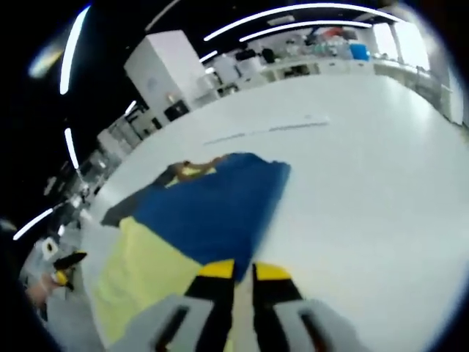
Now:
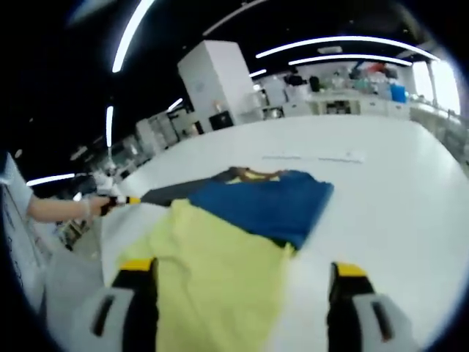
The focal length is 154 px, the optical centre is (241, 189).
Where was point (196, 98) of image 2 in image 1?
[149, 95]
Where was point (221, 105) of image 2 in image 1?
[174, 95]
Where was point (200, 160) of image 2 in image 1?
[150, 161]
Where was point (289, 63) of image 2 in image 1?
[240, 40]
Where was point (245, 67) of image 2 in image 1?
[193, 52]
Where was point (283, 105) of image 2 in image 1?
[237, 81]
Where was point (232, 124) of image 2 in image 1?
[188, 111]
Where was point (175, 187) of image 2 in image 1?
[129, 199]
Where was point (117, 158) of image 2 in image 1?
[88, 176]
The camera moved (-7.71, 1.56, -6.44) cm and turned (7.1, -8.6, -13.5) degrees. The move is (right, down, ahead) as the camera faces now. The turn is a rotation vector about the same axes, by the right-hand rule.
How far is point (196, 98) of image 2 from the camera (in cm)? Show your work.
Same point in image 1: (149, 95)
Lens distortion: too large to triangulate
Depth ≈ 270.9 cm
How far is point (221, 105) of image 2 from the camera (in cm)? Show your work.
Same point in image 1: (174, 95)
Lens distortion: too large to triangulate
Depth ≈ 253.7 cm
